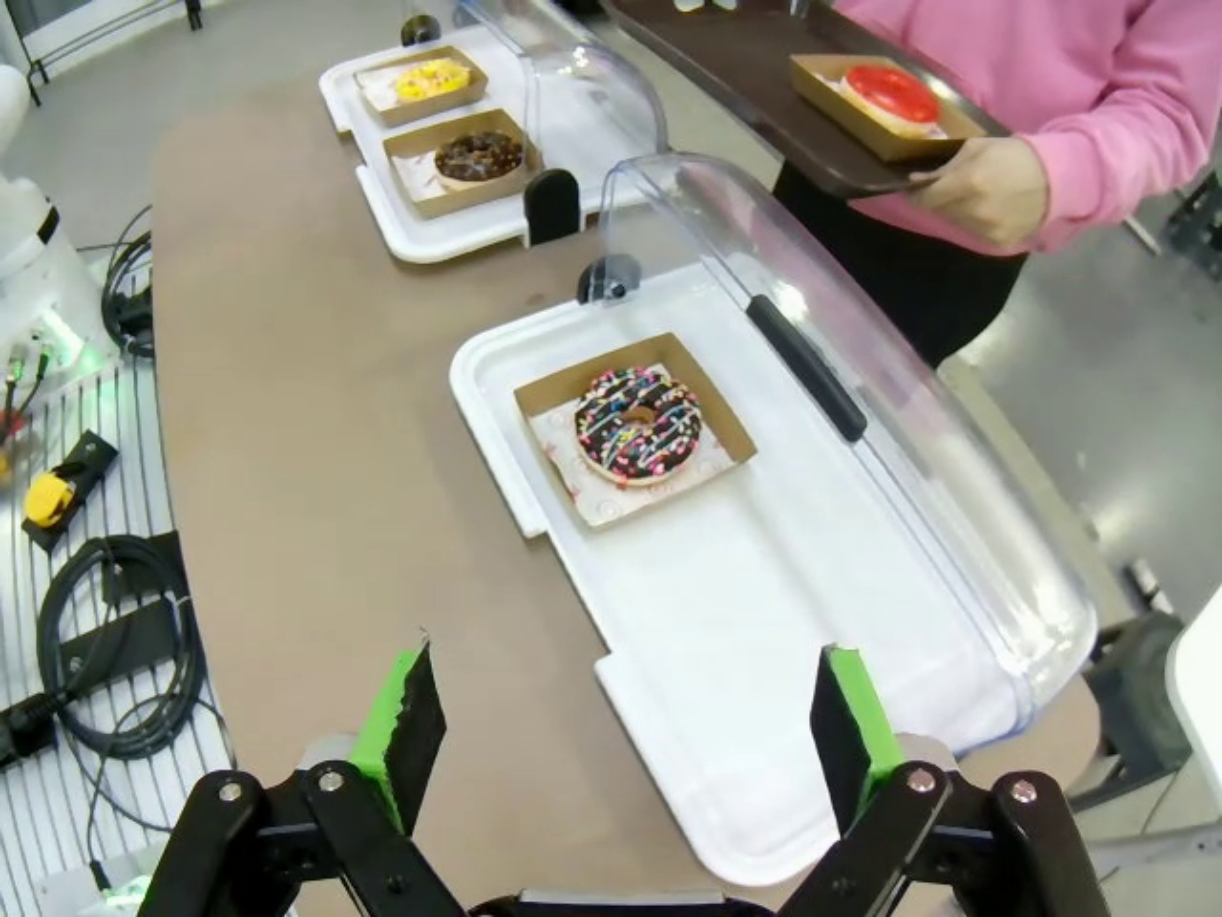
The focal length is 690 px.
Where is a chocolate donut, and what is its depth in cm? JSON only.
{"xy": [638, 421], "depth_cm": 50.2}
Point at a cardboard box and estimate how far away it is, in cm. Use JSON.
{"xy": [375, 85], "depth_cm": 76.8}
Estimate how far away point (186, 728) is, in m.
0.533
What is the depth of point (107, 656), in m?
0.542
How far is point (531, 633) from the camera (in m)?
0.462
